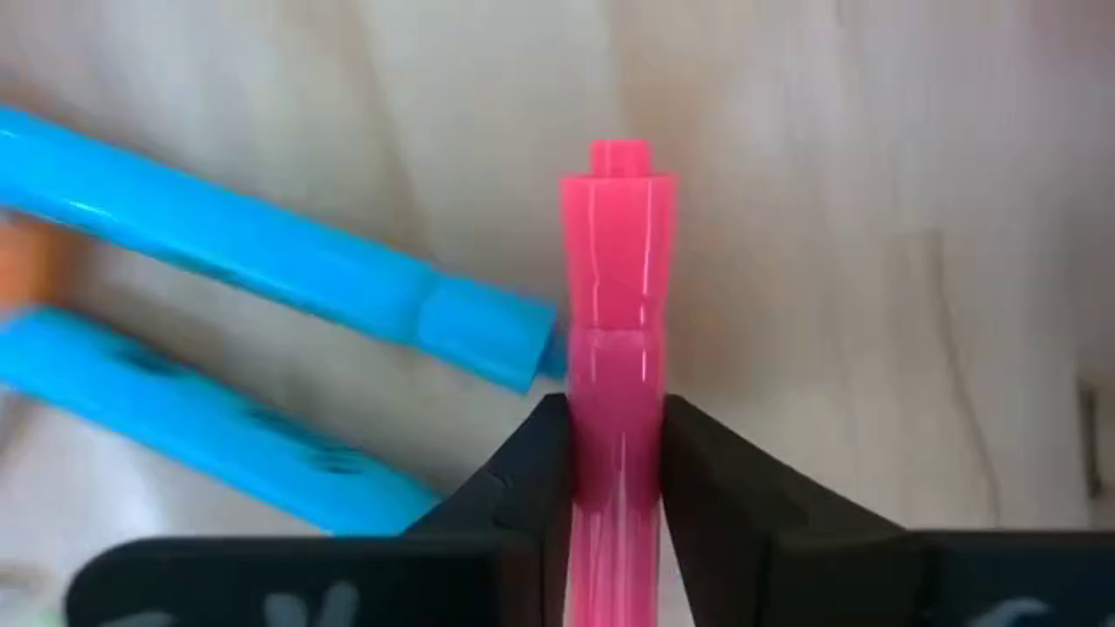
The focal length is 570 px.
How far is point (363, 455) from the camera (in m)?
0.126
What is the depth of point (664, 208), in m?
0.084
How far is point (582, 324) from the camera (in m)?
0.091
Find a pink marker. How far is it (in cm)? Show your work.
Location: (614, 350)
Endpoints: (568, 383), (664, 383)
Apparent span = 664 - 568 = 96 px
Actual span: about 1.6 cm
Depth = focal length * actual span / apparent span = 570 * 1.6 / 96 = 9.5 cm
